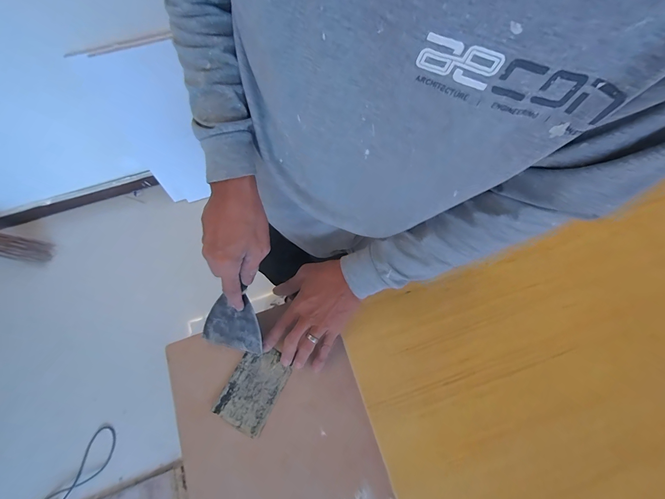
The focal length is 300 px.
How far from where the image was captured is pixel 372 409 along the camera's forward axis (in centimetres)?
43.0

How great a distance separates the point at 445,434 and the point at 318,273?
28.3cm

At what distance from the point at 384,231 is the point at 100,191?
160.4cm

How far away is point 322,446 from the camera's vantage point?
17.54 inches

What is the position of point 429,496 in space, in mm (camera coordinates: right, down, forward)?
(124, 315, 388)

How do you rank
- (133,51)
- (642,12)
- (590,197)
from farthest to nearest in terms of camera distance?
(133,51) > (590,197) > (642,12)

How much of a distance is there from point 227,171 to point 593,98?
320 millimetres

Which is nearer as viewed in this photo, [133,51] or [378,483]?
[378,483]

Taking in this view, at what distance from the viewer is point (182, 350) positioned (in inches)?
18.45

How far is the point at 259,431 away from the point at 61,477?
1256 mm

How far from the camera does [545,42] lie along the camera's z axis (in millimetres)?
161

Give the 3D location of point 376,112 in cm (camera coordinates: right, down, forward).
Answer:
(3.6, -11.0, 24.3)

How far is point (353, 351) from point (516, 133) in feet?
1.148

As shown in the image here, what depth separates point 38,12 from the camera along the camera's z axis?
72.7 cm

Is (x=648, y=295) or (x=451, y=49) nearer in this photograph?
(x=451, y=49)

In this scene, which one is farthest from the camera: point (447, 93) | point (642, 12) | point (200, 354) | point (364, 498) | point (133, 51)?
point (133, 51)

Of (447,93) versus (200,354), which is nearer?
(447,93)

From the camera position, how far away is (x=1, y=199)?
1.334m

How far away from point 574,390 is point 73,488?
1585 mm

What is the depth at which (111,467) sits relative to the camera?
3.698 ft

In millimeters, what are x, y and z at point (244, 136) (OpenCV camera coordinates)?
(-101, -130, 351)

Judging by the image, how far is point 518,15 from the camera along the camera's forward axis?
0.508ft

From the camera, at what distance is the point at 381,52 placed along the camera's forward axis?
0.651ft
